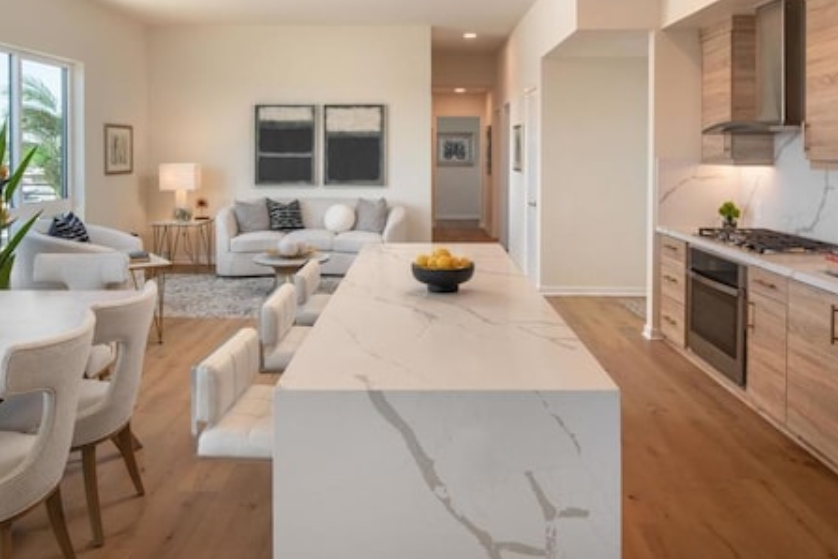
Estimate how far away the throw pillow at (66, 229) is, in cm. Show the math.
Edges: (47, 233), (88, 232)
True size ≈ 33.2 cm
Size in the image = √((88 - 47)² + (233 - 232)²) = 41 px
Focal length ≈ 750 px
Depth = focal length × true size / size in the image = 750 × 33.2 / 41 = 607.3 cm
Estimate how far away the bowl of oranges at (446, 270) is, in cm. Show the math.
Edges: (411, 269), (475, 269)
True size ≈ 23.6 cm
Size in the image = 475 - 411 = 64 px
Depth = focal length × true size / size in the image = 750 × 23.6 / 64 = 276.6 cm
